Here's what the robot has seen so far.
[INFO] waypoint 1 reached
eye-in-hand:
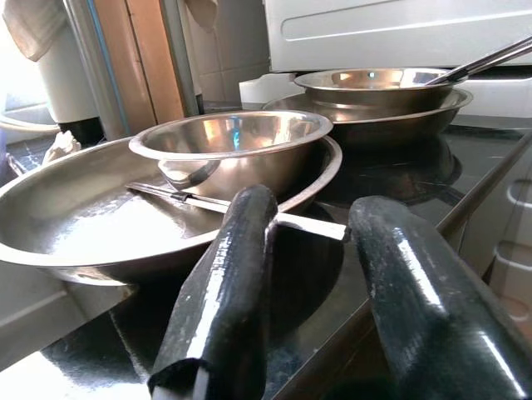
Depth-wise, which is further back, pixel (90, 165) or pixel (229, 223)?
Pixel (90, 165) is deeper.
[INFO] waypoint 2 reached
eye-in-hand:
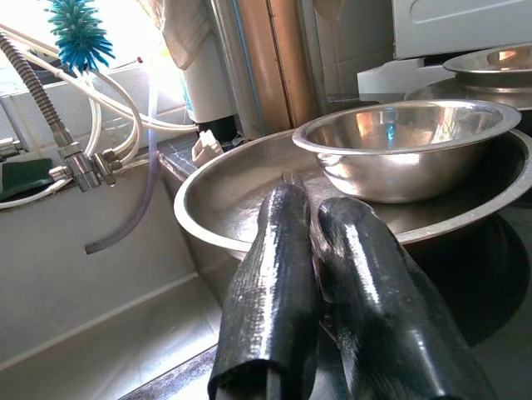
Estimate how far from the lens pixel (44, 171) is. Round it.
It's 0.50 m away.
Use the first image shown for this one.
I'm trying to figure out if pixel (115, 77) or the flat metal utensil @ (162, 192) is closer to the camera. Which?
The flat metal utensil @ (162, 192) is the nearer one.
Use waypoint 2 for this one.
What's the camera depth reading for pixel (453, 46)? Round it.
0.48 m, roughly.
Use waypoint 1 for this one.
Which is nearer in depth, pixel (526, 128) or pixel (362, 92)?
It looks like pixel (362, 92) is nearer.
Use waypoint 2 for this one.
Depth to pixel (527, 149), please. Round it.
I'd estimate 0.16 m.
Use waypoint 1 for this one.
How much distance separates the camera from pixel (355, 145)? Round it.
0.27 m, roughly.
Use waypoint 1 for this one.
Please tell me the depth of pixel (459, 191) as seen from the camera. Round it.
Estimated at 0.21 m.
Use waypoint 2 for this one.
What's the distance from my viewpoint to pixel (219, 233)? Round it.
0.19 m or so.
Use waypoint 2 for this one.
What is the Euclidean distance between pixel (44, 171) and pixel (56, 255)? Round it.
About 0.13 m.
